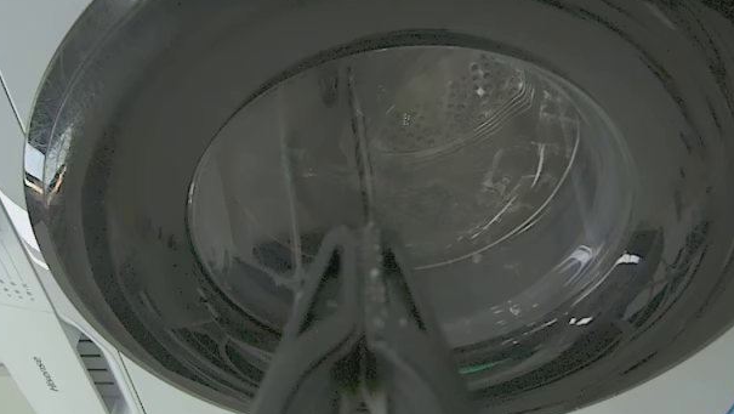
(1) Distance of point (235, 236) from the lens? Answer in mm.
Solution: 446
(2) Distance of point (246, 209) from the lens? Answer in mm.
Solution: 435
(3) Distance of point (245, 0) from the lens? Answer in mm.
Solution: 273
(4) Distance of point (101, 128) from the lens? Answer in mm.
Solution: 316
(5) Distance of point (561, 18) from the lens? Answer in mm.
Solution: 286
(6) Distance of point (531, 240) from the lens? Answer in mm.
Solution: 484
